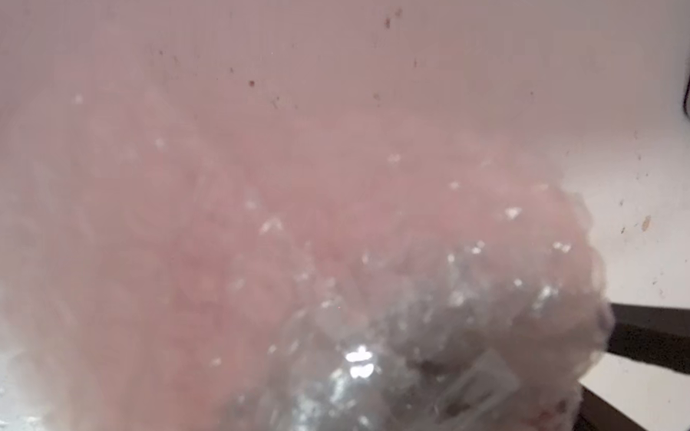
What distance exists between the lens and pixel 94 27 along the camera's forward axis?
13.3 cm

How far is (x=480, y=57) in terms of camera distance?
8.00 inches

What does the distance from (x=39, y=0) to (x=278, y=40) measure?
6.3cm

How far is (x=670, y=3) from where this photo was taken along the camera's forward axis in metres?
0.263

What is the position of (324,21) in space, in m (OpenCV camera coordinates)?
(-0.007, -0.055, 0.167)

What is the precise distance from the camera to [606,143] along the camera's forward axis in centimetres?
25.2

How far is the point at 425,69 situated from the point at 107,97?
106 millimetres

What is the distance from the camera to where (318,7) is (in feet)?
0.543

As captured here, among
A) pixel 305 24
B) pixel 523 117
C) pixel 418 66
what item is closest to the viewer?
pixel 305 24

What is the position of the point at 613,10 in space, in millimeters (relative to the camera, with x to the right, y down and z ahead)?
(114, -80, 241)

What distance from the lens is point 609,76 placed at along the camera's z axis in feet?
0.806

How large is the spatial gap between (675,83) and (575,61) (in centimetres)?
7.9

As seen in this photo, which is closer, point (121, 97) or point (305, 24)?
point (121, 97)

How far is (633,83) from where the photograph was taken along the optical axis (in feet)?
0.840

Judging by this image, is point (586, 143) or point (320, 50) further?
point (586, 143)

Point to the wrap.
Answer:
(298, 330)

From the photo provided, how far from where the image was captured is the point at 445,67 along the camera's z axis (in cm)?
19.5

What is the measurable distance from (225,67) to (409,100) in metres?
0.067
